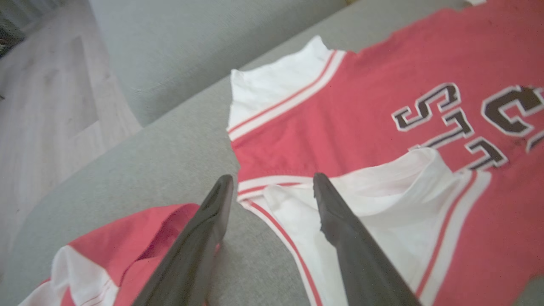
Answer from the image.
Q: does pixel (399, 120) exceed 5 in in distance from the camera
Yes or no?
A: yes
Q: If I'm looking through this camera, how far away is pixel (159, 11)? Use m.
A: The camera is 0.47 m from pixel (159, 11).
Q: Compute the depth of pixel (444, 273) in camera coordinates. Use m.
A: That's 0.13 m.
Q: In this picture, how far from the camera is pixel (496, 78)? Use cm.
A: It's 19 cm away.
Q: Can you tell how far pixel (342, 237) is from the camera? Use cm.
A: 8 cm.
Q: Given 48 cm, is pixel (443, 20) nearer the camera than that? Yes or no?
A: yes
